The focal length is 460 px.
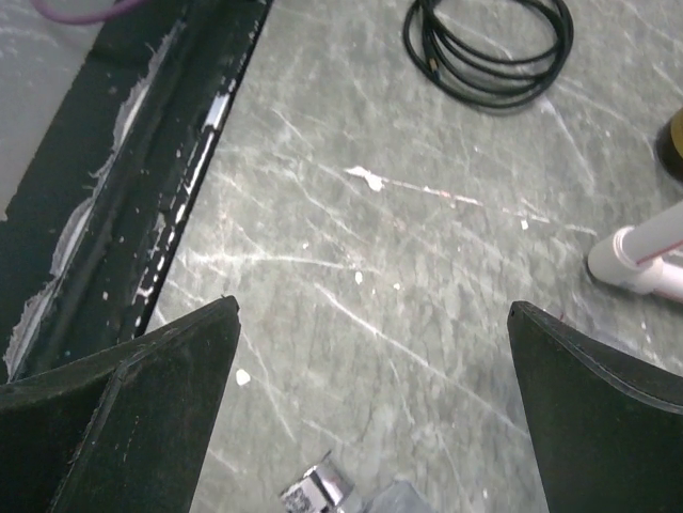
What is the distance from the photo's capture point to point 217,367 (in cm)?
13.6

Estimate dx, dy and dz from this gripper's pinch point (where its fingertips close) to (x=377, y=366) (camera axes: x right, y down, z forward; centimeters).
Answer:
(1.6, 5.9, 17.8)

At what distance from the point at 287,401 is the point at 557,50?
1.267 ft

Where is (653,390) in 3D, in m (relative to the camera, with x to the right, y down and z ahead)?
(0.052, 0.022, 0.071)

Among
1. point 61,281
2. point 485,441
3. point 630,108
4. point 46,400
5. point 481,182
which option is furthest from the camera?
point 630,108

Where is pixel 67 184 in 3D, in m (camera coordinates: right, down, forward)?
(-0.199, -0.053, 0.358)

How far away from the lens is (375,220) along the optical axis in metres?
0.36

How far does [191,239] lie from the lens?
1.155 feet

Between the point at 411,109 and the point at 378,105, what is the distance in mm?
29

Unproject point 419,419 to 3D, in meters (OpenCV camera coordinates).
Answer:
(0.055, 0.113, 0.317)

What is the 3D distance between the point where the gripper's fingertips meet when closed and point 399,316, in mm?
194

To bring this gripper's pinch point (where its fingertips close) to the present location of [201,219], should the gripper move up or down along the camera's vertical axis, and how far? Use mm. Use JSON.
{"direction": "up", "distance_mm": 45}

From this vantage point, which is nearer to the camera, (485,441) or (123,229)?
(485,441)

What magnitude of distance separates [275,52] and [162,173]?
0.14 meters

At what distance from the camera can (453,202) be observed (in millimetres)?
368

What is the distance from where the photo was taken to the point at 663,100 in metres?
0.41

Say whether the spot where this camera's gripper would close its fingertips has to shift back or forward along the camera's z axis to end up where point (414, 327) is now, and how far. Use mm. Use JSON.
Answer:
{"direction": "forward", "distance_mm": 187}

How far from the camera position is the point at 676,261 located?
358 mm

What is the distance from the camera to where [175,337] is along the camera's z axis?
11.2 cm

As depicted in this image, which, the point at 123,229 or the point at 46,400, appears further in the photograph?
the point at 123,229

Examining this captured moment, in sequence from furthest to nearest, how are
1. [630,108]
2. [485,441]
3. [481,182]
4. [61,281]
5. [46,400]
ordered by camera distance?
1. [630,108]
2. [481,182]
3. [61,281]
4. [485,441]
5. [46,400]

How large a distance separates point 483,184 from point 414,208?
0.211ft

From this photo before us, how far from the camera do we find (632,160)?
1.267 feet

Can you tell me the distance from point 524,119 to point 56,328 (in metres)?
0.40

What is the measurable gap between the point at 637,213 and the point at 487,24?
224 millimetres

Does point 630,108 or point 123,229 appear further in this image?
point 630,108

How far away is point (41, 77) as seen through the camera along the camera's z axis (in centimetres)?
38.6
